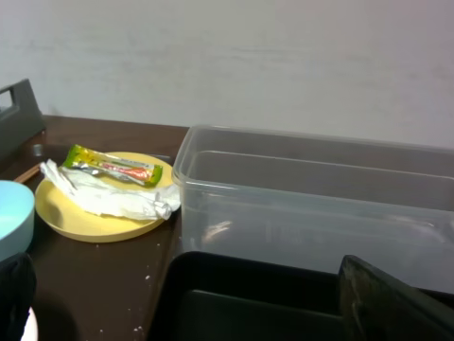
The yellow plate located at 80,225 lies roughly 29.0cm from the fingertips.
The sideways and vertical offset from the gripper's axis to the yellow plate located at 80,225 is 11.9cm left and 13.8cm down.
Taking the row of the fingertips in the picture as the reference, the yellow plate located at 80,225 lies above it.
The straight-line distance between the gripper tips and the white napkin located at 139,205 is 24.5cm.
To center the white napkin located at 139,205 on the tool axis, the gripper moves 4.7cm left and 10.4cm down.
